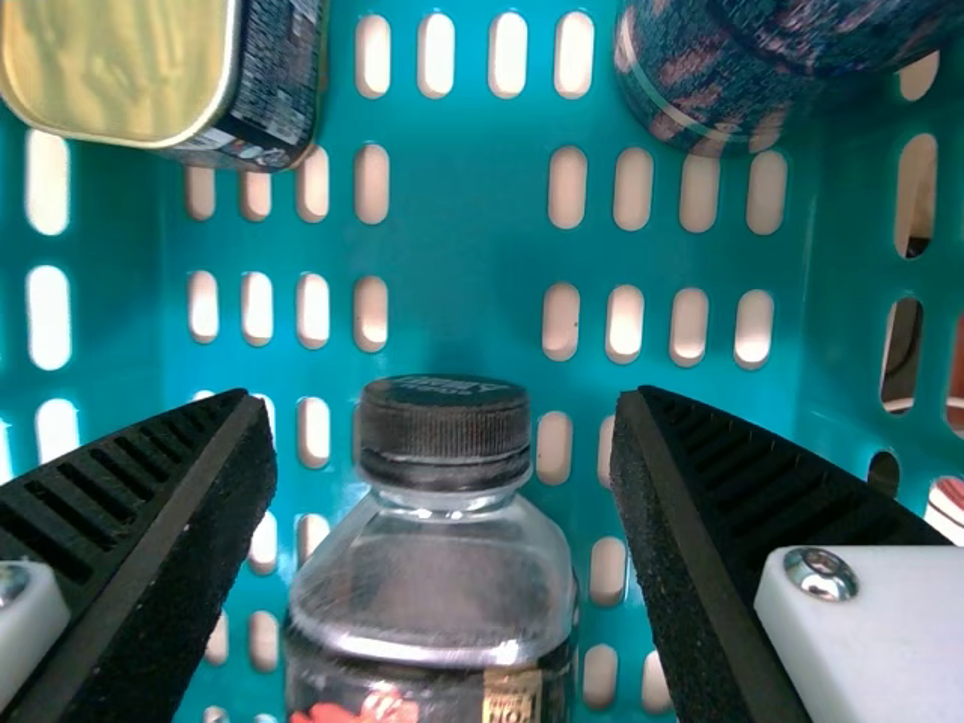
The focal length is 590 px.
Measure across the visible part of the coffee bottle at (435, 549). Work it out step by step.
True span ≈ 6.0 cm
Opposite edges: (315, 549), (568, 549)
Apparent span = 568 - 315 = 253 px
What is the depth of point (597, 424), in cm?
17.0
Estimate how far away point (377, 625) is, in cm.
11.5
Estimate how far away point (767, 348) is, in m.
0.163
